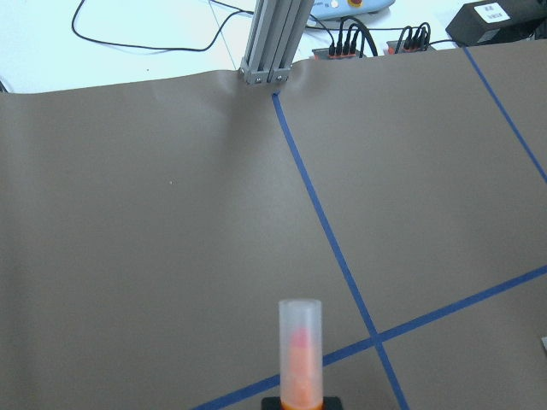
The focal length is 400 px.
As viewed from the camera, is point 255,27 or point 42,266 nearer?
point 42,266

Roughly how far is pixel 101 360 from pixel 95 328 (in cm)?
3.2

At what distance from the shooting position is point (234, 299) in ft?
1.48

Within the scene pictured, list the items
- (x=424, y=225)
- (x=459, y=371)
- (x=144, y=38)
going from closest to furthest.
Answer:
(x=459, y=371) → (x=424, y=225) → (x=144, y=38)

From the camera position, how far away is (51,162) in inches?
18.60

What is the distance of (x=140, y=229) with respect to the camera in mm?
461

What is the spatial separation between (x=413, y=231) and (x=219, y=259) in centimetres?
27.1

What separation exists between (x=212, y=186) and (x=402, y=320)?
11.36 inches

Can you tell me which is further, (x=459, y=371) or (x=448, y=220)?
(x=448, y=220)

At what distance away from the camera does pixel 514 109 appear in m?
0.72

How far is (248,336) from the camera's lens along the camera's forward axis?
43.5 centimetres

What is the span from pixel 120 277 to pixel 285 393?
0.28 m

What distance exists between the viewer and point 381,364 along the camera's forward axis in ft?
1.49

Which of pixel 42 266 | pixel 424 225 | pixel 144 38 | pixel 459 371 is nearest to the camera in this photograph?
pixel 42 266

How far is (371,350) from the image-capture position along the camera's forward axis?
0.46 metres

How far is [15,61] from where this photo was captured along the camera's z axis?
0.65 meters

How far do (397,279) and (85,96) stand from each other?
47.3 centimetres

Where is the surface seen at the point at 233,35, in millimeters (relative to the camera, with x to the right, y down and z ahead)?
(-79, -342, 790)

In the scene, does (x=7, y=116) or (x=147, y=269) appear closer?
(x=147, y=269)

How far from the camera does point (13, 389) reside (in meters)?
0.36

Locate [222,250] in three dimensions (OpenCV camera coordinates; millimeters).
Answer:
(-61, 52, 473)

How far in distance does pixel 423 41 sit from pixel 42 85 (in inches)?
29.15

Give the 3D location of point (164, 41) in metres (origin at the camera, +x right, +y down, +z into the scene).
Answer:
(-0.204, -0.310, 0.743)
